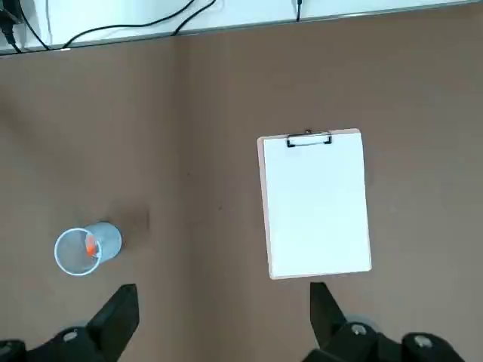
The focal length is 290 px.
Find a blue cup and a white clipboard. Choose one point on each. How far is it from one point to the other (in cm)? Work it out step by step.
Blue cup: at (112, 239), depth ≈ 60.2 cm
White clipboard: at (316, 212), depth ≈ 63.1 cm
Difference in the image plane ≈ 43.2 cm
Depth difference = 63.1 − 60.2 = 2.9 cm
Total distance = √(difference in the image plane² + depth difference²) = √(43.2² + 2.9²) = 43.3 cm
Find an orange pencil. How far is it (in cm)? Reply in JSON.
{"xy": [90, 245], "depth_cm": 58.6}
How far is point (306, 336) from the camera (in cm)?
63.2
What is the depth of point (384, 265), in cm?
63.0
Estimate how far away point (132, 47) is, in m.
0.637
